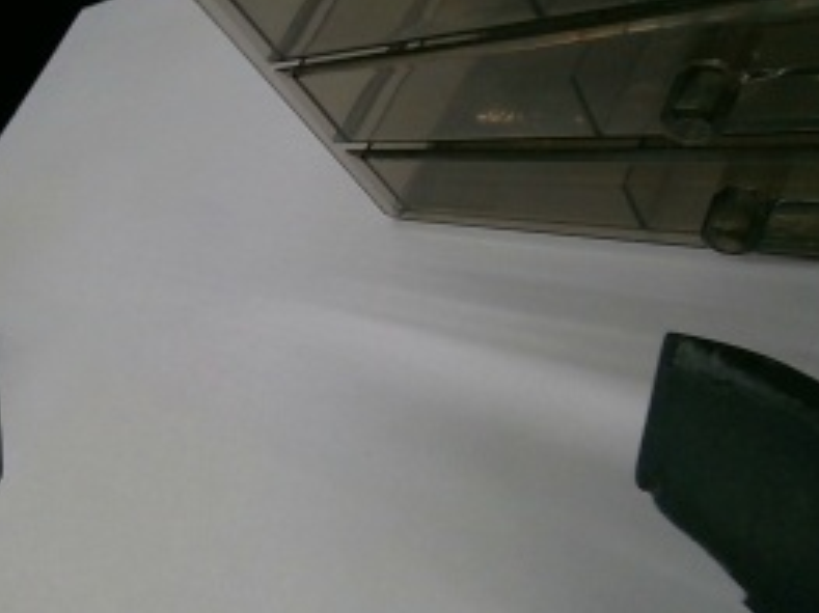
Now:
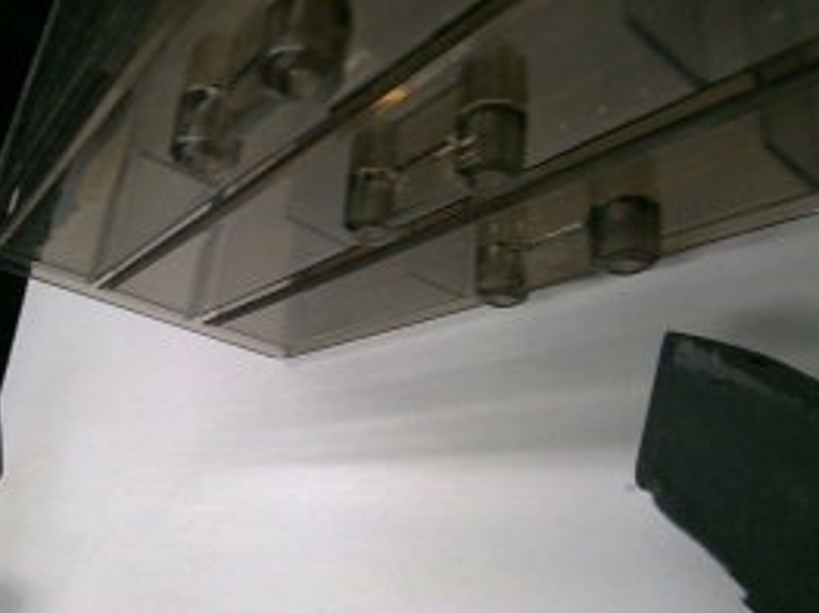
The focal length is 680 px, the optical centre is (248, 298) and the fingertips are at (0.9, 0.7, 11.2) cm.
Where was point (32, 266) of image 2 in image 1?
out of view
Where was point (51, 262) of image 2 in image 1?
[236, 0]
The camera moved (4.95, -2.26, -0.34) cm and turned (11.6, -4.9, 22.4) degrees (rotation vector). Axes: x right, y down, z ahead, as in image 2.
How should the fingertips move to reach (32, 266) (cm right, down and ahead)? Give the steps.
Same point in image 1: out of view, so can't triangulate
Estimated depth ≈ 18.3 cm
Right of the camera = (x - centre x) * depth / focal length = (32 - 248) * 18.3 / 680 = -5.8 cm
Down from the camera = (y - centre y) * depth / focal length = (266 - 298) * 18.3 / 680 = -0.9 cm
From the fingertips = (right, down, depth) - fingertips = (-5.8, -0.9, 18.3) - (0.9, 0.7, 11.2) = (-6.7, -1.6, 7.1) cm
Would closing now pinch that exact spot? no
